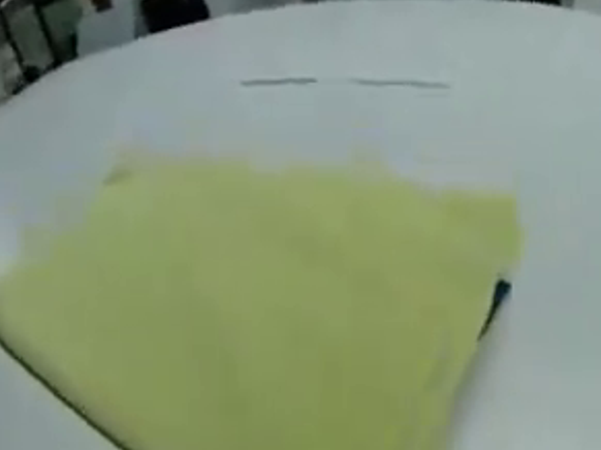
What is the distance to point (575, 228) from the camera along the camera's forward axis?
225mm

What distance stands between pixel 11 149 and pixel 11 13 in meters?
4.942

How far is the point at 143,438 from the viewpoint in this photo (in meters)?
0.176

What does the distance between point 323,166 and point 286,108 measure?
5.89 inches

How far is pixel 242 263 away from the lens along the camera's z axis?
0.832ft

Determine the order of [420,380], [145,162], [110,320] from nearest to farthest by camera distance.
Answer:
1. [420,380]
2. [110,320]
3. [145,162]

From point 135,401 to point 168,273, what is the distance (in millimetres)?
90

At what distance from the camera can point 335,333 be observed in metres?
0.198

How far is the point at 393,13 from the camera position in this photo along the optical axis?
29.12 inches

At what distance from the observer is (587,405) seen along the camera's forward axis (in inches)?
5.40

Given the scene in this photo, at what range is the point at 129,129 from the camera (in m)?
0.541

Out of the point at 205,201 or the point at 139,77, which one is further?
the point at 139,77

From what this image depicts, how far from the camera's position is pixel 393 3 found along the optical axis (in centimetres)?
83.1

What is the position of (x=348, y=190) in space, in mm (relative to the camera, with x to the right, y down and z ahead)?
(31, -23, 290)

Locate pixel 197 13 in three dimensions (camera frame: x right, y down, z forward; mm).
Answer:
(-663, -1407, 2592)

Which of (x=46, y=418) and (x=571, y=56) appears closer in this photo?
(x=46, y=418)

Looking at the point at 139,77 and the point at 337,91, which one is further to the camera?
the point at 139,77

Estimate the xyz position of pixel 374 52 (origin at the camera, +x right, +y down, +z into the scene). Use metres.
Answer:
(0.097, -0.234, 0.553)

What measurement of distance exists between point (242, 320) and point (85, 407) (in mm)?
98

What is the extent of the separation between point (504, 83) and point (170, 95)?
1.474 feet

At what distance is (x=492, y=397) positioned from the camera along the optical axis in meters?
0.154

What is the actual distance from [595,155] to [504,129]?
0.082m

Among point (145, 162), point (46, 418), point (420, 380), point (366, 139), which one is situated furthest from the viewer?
point (145, 162)
